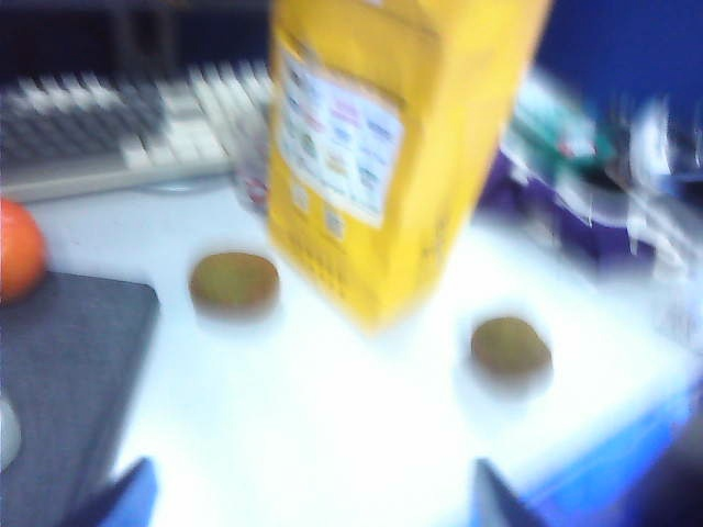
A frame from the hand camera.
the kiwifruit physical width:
4.9 cm
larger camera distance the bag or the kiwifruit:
the kiwifruit
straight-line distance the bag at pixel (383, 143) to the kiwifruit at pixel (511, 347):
18.7 cm
